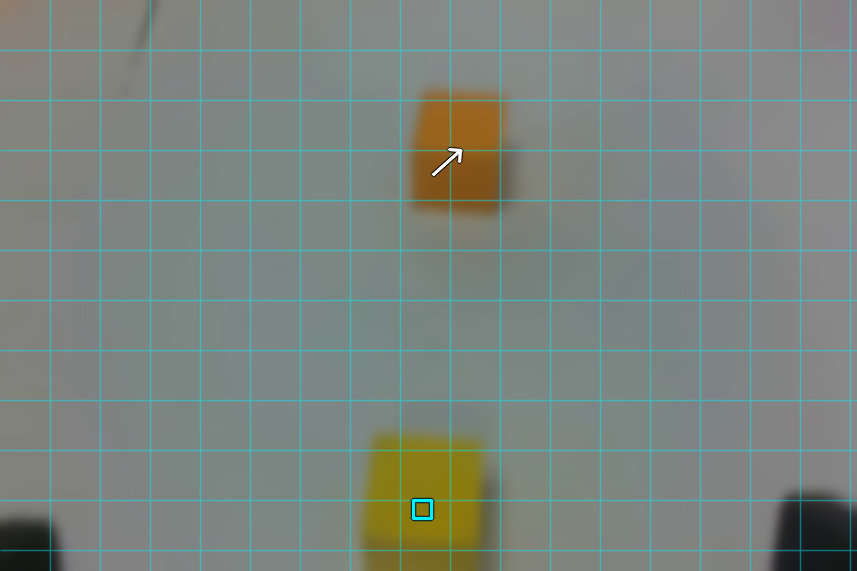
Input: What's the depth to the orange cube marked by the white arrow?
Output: Close to 0.371m.
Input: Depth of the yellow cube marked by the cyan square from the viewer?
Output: Roughly 0.288m.
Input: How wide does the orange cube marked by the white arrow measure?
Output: I'd put it at 0.033m.
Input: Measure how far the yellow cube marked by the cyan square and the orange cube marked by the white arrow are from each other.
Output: I get 0.144m.
